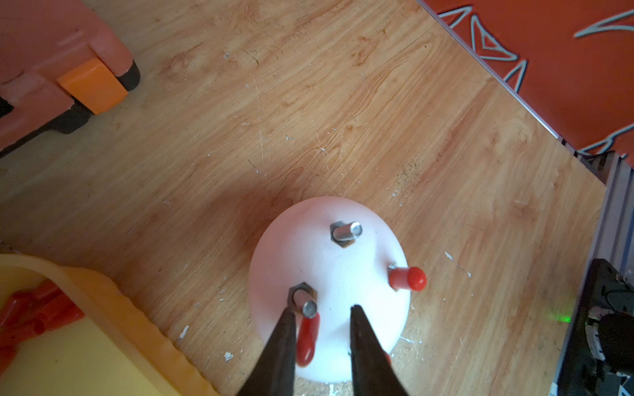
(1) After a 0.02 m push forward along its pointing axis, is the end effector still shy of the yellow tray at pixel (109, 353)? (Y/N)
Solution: Y
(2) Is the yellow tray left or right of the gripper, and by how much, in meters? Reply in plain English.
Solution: The left/right gap between the gripper fingers and the yellow tray measures 0.167 m left.
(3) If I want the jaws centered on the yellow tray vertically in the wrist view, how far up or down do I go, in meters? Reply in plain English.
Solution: The end-effector-frame vertical offset from the gripper line to the yellow tray comes out to 0.098 m down.
